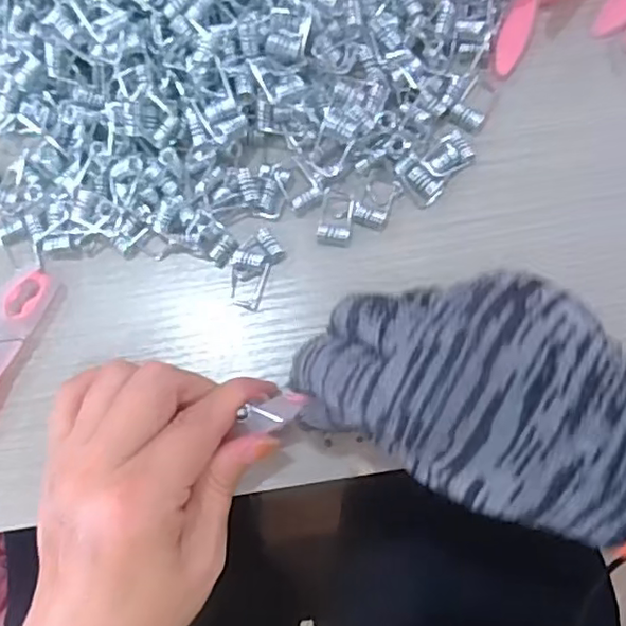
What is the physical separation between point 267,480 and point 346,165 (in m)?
0.14

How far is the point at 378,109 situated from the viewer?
0.983 feet

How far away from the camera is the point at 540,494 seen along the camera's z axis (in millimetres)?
207

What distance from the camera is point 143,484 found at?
8.72 inches

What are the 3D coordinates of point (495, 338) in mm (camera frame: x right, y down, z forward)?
(55, 8, 203)

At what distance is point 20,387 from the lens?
11.49 inches

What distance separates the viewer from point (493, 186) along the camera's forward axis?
30.5 centimetres

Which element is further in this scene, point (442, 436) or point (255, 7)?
point (255, 7)

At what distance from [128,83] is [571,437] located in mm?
225

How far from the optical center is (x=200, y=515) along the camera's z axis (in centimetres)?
24.8

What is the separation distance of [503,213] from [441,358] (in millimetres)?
125

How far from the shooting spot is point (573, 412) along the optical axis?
20.3 centimetres

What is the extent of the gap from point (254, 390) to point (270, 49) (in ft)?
0.47

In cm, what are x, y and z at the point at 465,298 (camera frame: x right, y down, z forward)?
(4.9, -0.4, 21.7)

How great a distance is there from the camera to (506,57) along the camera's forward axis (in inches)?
12.34

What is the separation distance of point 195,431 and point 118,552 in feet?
0.16

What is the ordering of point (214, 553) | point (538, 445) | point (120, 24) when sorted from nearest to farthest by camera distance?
point (538, 445) → point (214, 553) → point (120, 24)

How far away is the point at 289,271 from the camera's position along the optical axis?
0.977ft

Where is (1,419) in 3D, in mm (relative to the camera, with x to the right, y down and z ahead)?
(-136, 47, 288)

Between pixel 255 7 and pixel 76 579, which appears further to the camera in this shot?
pixel 255 7

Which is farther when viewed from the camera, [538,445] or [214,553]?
[214,553]

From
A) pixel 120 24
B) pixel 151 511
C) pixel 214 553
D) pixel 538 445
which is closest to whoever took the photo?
pixel 538 445

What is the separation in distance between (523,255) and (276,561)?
1.042ft
